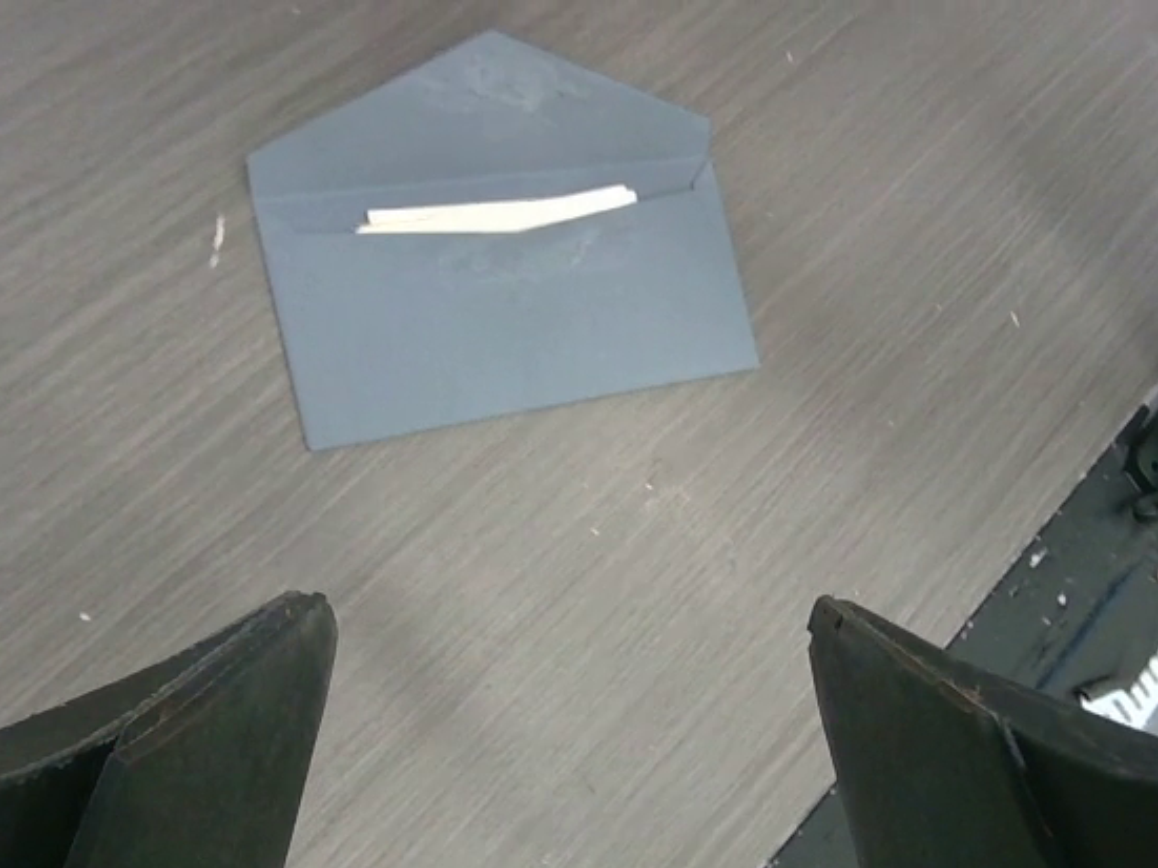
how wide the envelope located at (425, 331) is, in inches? Approx. 8.7 inches.
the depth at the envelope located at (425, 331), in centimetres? Approx. 36.4 centimetres.
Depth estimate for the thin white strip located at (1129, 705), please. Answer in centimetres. Approx. 46.9 centimetres.
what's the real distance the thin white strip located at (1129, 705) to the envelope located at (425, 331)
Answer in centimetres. Approx. 44.1 centimetres.
